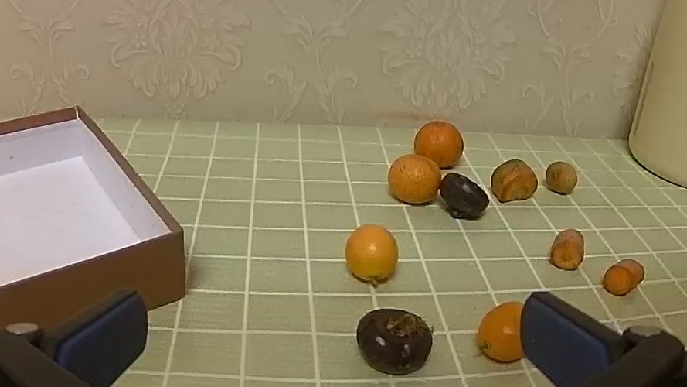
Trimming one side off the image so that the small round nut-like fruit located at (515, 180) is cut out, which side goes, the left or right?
right
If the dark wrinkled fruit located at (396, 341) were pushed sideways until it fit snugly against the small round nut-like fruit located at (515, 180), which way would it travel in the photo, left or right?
right
